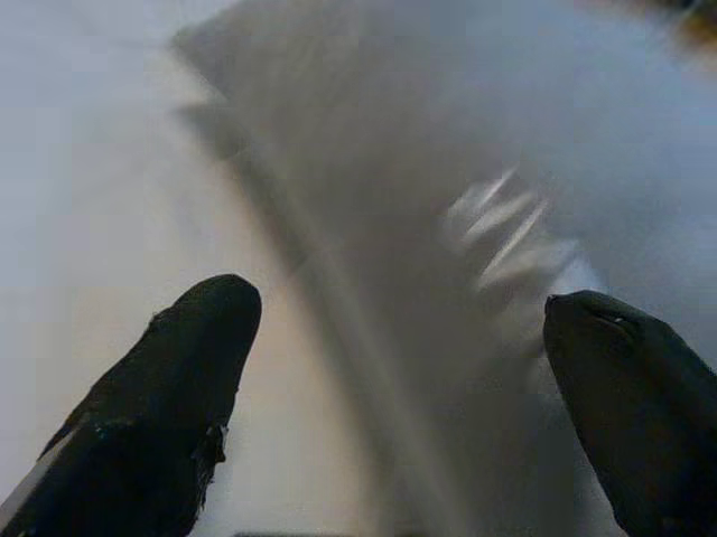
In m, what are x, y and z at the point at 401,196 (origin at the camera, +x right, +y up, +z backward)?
(0.012, 0.024, -0.151)

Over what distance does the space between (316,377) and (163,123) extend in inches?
7.69

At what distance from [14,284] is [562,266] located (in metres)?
0.218

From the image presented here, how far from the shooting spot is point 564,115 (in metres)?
0.143

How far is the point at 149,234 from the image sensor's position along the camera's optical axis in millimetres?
235

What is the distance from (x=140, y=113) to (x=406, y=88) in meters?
0.203

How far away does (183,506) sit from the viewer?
6.8 cm

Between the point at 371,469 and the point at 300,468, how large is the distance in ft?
0.102

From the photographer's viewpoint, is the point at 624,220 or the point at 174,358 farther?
the point at 624,220

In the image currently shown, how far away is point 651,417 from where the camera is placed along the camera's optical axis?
68 mm

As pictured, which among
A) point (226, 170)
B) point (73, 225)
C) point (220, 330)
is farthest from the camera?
point (226, 170)

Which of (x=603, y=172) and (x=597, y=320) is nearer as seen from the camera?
(x=597, y=320)

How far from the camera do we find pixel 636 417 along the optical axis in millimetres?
71

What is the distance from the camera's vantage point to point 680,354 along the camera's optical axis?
0.070m

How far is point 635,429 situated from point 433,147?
4.09 inches

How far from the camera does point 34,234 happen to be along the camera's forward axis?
21.4cm

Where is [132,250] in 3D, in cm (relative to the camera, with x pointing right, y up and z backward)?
(-11.6, 1.0, -22.6)

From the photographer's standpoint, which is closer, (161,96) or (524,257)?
(524,257)

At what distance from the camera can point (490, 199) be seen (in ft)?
0.418

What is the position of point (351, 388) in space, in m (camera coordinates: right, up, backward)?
(-0.007, -0.057, -0.218)

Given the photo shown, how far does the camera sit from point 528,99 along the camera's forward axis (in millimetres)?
149

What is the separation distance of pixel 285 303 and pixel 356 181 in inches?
3.54

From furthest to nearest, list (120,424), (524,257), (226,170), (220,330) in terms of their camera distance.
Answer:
(226,170)
(524,257)
(220,330)
(120,424)
